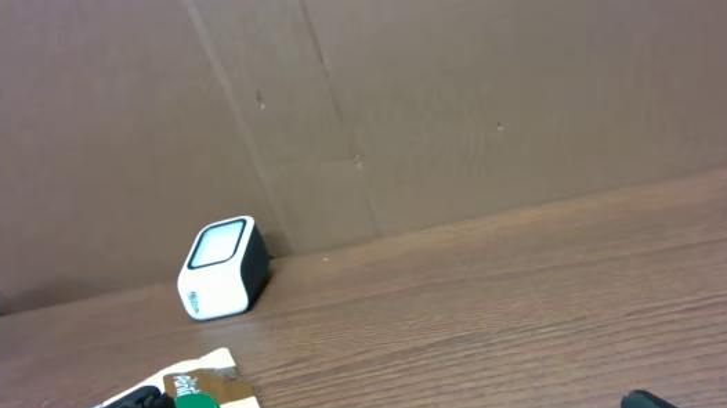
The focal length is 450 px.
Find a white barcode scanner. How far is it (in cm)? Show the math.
Pixel: (223, 275)
Opposite edges: (177, 281), (269, 257)
Span in pixels = sqrt((269 - 177)^2 + (281 - 257)^2) = 95 px
Physical span: about 12.3 cm
Distance from the camera = focal length * physical span / span in pixels = 450 * 12.3 / 95 = 58.3 cm
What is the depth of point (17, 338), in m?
0.71
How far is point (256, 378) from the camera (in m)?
0.44
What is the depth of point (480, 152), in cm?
58.8
